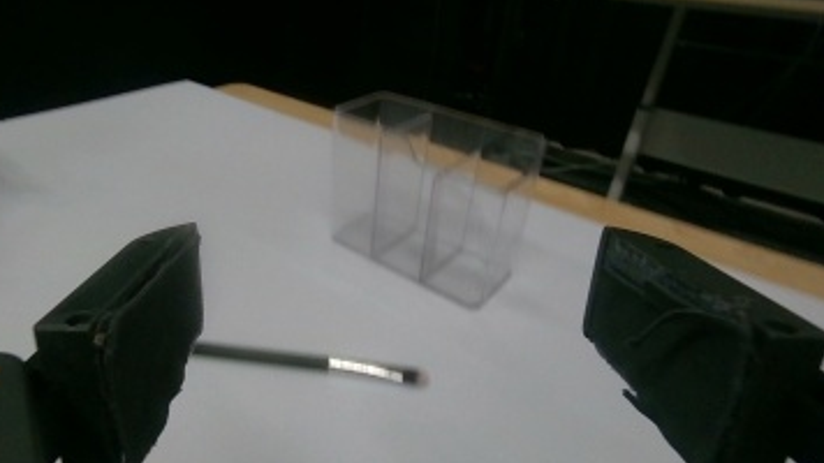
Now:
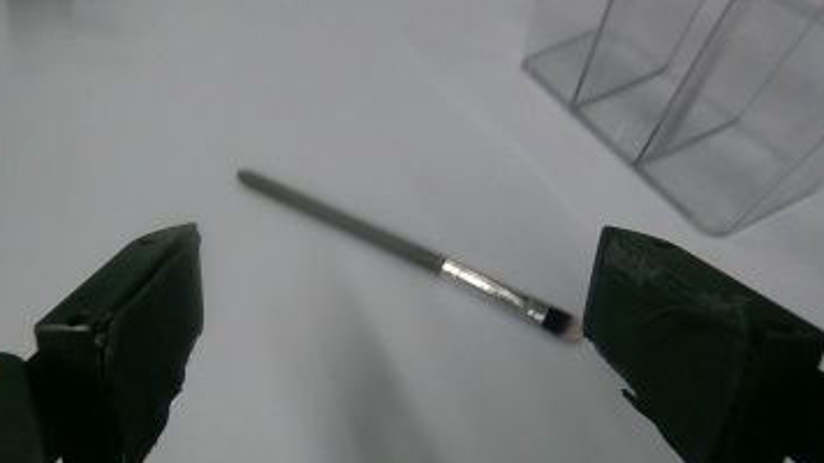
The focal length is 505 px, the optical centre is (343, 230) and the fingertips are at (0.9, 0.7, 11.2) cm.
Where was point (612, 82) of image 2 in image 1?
[388, 239]
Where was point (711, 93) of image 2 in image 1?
[442, 237]
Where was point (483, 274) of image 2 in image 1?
[353, 358]
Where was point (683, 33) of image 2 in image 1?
[417, 208]
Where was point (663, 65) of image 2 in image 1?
[412, 227]
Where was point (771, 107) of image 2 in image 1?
[474, 238]
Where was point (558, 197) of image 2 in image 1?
[383, 308]
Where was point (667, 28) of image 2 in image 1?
[408, 207]
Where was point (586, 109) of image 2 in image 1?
[382, 257]
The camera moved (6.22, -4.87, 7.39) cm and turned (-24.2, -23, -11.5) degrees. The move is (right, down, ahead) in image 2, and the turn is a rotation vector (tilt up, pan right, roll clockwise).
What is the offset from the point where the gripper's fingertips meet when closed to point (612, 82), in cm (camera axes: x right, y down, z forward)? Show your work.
Same point in image 1: (388, 239)
Lens distortion: small
Corrected for the turn = (388, 239) rotated by (24.2, 23, 11.5) degrees = (651, 33)
Parallax in y = 33 − 82 = -49 px
Pixels from centre = 33 − 230 = -197 px
Depth = (focal length × move down − pixels from centre × move ahead) ÷ parallax = (505 × (-4.87) − (-197) × 7.39) ÷ (-49) = (-2459.35 − (-1455.83)) ÷ (-49) = -1003.52 ÷ (-49) = 20.5 cm
Right of the camera = (x − centre x) × depth ÷ focal length = (612 − 343) × 20.5 ÷ 505 = 10.9 cm
Down from the camera = (y − centre y) × depth ÷ focal length = (82 − 230) × 20.5 ÷ 505 = -6.0 cm
From the fingertips = (right, down, depth) − fingertips = (10.9, -6.0, 20.5) − (0.9, 0.7, 11.2) = (10.0, -6.7, 9.3) cm
Between the fingers? no
